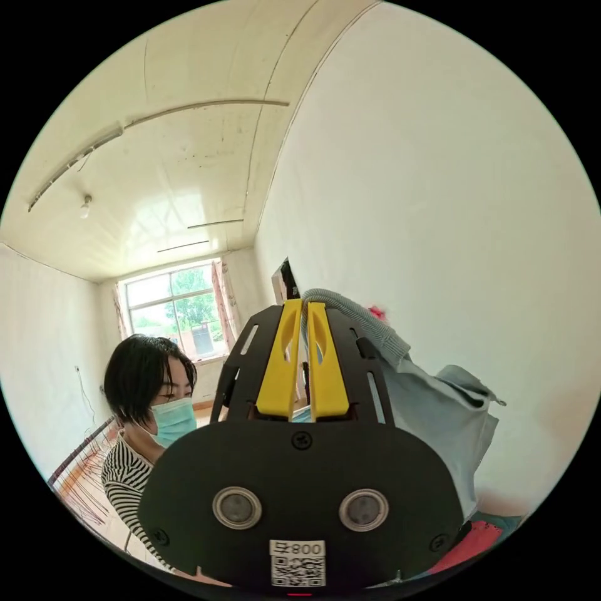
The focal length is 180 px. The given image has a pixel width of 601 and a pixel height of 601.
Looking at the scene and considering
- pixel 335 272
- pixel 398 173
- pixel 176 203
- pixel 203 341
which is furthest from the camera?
pixel 203 341

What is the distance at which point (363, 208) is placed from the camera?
0.821 metres

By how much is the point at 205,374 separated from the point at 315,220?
3.582 metres

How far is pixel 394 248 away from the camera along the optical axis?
733 millimetres

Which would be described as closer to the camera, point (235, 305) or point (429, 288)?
point (429, 288)

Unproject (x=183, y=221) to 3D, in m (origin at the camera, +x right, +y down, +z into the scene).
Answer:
(-1.749, -1.214, 2.047)

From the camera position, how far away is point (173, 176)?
1.205m

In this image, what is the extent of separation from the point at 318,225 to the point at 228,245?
279.9cm

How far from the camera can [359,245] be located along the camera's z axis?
93.3cm

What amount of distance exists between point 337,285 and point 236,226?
95.10 inches

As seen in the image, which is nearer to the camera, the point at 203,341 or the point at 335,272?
the point at 335,272

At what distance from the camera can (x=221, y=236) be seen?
9.714ft

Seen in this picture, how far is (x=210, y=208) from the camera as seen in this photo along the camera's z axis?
2.017 meters

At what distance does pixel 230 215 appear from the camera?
235.0cm

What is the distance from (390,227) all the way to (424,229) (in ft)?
0.581

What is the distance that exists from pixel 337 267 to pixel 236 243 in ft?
9.760

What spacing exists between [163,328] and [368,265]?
14.210 feet

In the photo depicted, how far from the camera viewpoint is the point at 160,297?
3.306 m

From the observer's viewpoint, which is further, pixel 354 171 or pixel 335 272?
pixel 335 272

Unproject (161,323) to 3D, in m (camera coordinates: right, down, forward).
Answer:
(-3.253, 0.430, 3.253)

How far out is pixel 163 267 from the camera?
10.229ft

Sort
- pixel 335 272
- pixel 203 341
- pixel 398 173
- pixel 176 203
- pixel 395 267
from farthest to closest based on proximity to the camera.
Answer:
pixel 203 341
pixel 176 203
pixel 335 272
pixel 395 267
pixel 398 173

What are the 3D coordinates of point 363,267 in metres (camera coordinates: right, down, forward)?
(0.341, -0.213, 0.951)
